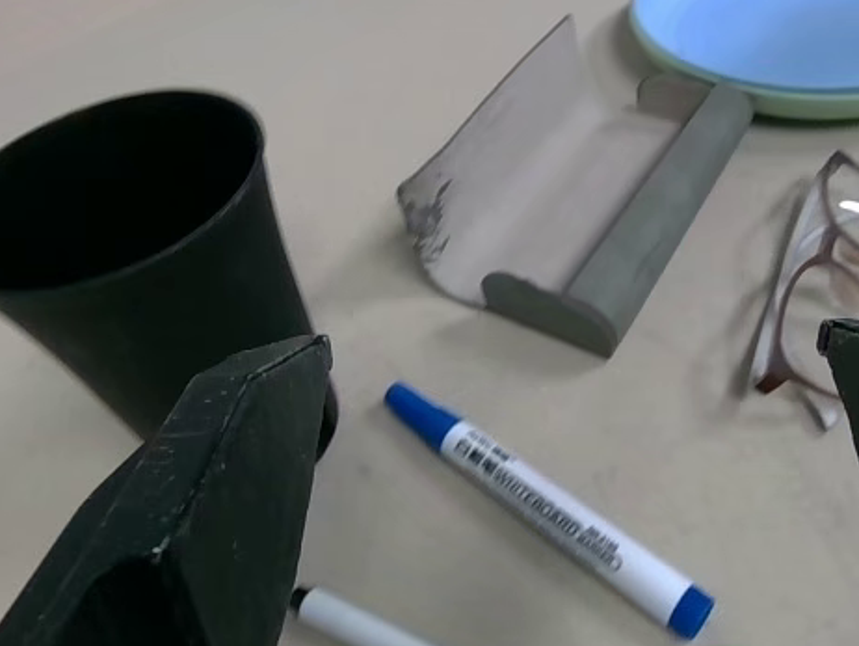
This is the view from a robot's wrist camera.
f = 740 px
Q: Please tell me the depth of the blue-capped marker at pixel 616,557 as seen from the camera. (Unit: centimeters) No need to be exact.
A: 20 centimeters
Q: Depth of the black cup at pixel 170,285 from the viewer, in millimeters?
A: 164 millimeters
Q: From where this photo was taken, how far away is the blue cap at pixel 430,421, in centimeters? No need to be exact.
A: 24 centimeters
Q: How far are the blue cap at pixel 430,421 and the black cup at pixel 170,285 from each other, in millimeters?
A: 100 millimeters
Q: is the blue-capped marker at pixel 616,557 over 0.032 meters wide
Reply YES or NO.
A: NO
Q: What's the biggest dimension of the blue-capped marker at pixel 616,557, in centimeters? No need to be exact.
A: 12 centimeters
